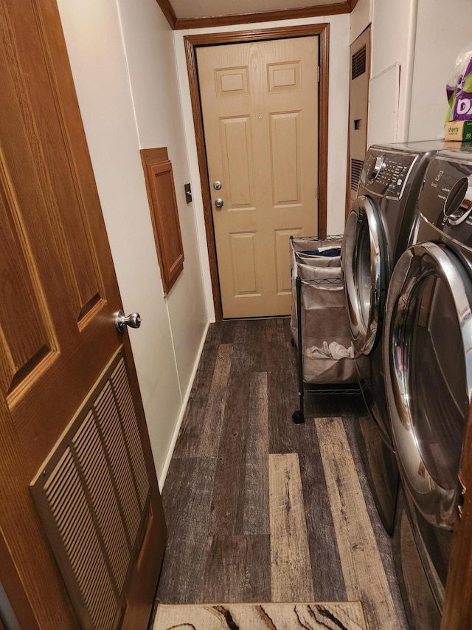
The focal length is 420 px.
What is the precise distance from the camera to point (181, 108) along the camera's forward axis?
2.73m

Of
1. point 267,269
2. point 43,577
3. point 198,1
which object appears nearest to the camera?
point 43,577

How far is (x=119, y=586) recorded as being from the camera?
3.32 ft

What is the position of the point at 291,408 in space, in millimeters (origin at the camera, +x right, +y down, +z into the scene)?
(293, 493, 2186)

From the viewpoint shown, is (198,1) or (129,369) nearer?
(129,369)

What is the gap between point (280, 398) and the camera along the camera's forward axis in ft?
7.49

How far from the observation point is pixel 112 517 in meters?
1.01

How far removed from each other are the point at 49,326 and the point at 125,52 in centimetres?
134

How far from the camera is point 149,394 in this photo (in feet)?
5.59

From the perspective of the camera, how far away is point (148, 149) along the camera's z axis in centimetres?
185

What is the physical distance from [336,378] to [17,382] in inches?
60.1

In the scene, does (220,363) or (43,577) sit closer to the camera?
(43,577)

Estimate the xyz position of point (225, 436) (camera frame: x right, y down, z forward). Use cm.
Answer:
(-5, 59, 204)

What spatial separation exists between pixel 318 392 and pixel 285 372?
0.49m

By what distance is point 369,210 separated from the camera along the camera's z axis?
124cm

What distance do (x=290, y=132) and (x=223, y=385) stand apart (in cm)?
174

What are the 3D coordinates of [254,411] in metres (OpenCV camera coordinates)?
(0.10, 0.51, 2.20)

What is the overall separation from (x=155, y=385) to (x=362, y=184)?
1.15 meters

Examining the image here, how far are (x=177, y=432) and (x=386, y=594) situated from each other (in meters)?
1.13

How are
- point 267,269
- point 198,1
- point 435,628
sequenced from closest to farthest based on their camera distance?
point 435,628 < point 198,1 < point 267,269

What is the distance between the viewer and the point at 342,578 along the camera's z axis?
4.42ft

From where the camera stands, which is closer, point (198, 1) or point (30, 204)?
point (30, 204)

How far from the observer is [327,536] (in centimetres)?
149
